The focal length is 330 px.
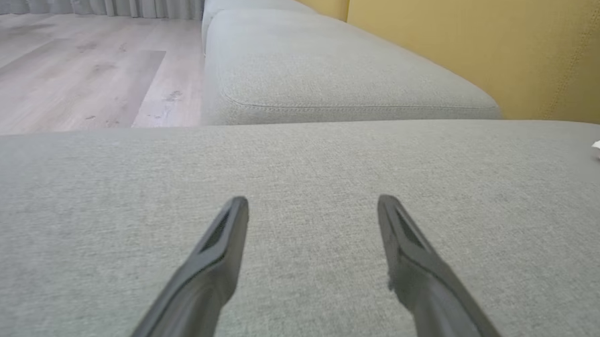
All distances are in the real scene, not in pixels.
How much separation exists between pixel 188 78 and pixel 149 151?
60.01 inches

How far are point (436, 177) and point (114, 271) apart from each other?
0.214 m

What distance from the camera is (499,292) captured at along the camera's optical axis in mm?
154

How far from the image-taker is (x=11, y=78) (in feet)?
4.820

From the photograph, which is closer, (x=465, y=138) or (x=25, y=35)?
(x=465, y=138)

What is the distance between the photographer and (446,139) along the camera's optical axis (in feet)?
1.067

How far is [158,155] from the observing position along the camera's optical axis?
25.2cm

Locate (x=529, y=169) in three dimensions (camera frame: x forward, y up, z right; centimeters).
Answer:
(27.2, 0.0, 19.7)

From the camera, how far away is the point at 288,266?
0.160 meters

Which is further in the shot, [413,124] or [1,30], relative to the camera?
[1,30]

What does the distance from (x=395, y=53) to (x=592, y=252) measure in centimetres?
70.5

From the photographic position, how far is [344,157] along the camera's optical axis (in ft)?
0.877

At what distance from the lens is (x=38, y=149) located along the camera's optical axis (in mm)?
252

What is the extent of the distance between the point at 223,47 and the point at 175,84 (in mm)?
890

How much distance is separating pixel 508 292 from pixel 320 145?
0.584ft

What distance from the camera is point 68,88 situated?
1.411 meters

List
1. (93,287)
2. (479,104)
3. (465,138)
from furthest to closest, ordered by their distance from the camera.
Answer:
(479,104), (465,138), (93,287)

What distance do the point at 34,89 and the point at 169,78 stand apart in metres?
0.547

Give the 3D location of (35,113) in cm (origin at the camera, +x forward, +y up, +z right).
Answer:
(118.7, 19.8, -95.0)

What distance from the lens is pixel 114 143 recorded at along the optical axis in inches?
10.59

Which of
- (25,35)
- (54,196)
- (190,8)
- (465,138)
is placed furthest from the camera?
(190,8)

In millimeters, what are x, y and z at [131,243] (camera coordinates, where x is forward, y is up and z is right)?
(166, -38, -85)
